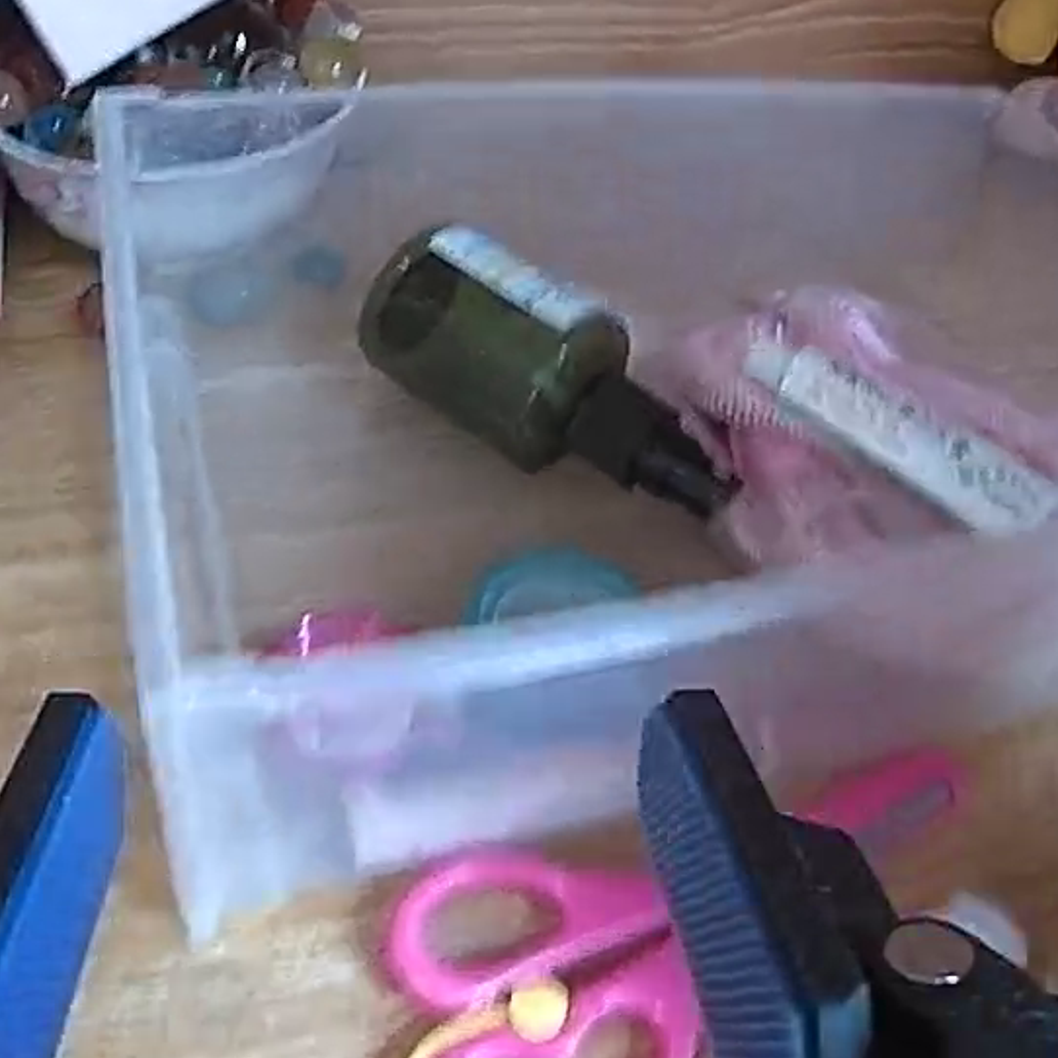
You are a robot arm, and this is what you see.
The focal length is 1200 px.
1. Seen from the camera, does reaching the white tube from its left put the hand between the dark green bottle at (506, 350) and the white tube?
[A] yes
[B] no
A
2. If the white tube must end up exactly halfway across the photo, which way does it travel, right or left?
[A] right
[B] left
B
